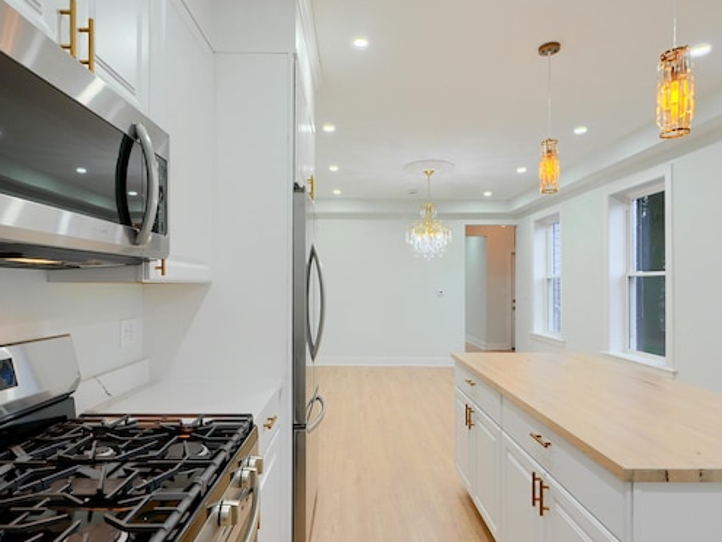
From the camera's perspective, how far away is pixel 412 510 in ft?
8.63

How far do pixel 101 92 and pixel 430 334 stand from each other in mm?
6683

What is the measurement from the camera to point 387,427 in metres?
4.15

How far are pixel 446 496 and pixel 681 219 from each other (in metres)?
2.97

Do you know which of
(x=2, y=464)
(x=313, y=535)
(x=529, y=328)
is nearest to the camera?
(x=2, y=464)

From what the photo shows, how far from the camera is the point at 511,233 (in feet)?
30.6

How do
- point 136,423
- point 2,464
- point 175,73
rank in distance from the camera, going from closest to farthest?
point 2,464
point 136,423
point 175,73

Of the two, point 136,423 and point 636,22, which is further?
point 636,22

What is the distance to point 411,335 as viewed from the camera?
24.0ft

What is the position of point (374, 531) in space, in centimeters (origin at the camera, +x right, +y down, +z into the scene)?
(7, 140, 241)

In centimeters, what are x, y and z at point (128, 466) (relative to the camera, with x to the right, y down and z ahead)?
(-51, 43, 98)

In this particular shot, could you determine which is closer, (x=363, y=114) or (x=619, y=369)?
(x=619, y=369)

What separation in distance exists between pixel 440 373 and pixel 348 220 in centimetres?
279

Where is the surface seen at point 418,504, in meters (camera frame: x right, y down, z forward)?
(0.34, 1.41, 2.70)

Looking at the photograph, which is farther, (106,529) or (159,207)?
(159,207)

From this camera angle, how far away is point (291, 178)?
2.04 meters

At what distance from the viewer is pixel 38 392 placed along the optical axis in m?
1.21

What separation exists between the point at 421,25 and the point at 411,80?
65 centimetres

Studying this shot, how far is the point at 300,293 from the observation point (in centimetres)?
201

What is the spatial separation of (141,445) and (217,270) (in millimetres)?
985

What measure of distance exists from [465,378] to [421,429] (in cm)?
168

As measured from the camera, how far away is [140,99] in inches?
51.9

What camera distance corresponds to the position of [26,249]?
2.76ft
